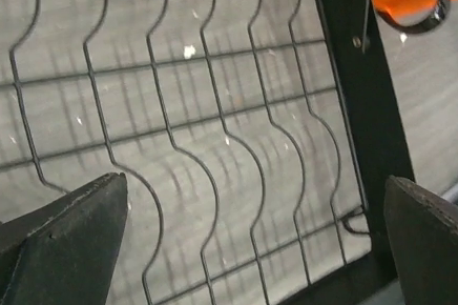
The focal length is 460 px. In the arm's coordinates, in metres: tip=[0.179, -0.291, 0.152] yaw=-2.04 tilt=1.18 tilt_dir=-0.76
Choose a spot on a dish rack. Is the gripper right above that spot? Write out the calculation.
Dish rack: pixel (165, 121)
Where the gripper would land: (119, 208)
Error right in the image ≈ 0.024 m
Error up in the image ≈ 0.054 m
Image right, in the arm's axes = (cos(yaw), sin(yaw)) = (cos(-2.04), sin(-2.04)) = (-0.452, -0.892)
Image up, in the arm's axes = (-sin(yaw), cos(yaw)) = (0.892, -0.452)
Move = error right × image right + error up × image up = 0.024 × (-0.452, -0.892) + 0.054 × (0.892, -0.452) = (0.037, -0.046) m
Target = tip + move = (0.179, -0.291) + (0.037, -0.046) = (0.216, -0.337) m
Distance to move = √(0.037² + (-0.046)²) = 0.059 m
Lined up (within 0.02 m)? 0.059 ≥ 0.02, so no
